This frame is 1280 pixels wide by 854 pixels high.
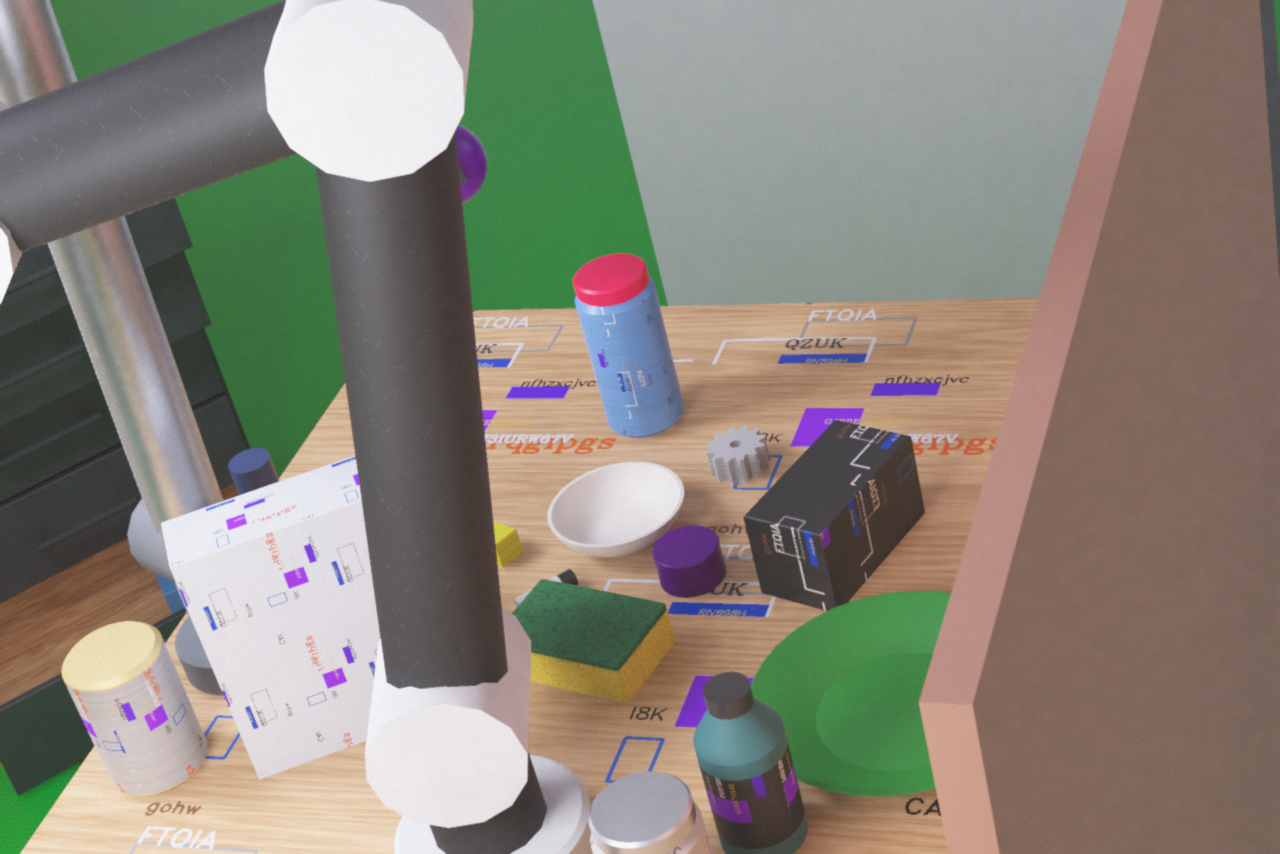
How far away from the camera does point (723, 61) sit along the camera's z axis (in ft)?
11.204

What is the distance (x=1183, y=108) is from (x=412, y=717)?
587 millimetres

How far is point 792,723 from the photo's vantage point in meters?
1.535

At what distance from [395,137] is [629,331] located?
26.87 inches

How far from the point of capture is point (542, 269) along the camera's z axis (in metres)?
3.969

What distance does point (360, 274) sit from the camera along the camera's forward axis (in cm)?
121.6

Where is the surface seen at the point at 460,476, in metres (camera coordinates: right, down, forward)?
(-0.103, 0.028, 1.297)

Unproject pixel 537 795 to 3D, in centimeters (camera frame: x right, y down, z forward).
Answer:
(-6.7, 23.9, 146.4)

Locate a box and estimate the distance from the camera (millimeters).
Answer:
(835,515), 1611 millimeters

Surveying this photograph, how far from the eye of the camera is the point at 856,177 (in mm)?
3466

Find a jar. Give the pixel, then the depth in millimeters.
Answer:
(628,345), 1824 millimeters

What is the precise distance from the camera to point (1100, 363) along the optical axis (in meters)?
1.071

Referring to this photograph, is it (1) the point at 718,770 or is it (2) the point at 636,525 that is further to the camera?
(2) the point at 636,525

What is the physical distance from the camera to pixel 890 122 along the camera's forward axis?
3391 mm

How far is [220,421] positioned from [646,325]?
1568mm

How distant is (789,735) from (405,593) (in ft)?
1.062

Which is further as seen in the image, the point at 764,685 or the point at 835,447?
the point at 835,447

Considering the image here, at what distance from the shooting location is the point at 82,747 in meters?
3.084

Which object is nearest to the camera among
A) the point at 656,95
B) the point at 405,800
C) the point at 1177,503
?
the point at 1177,503
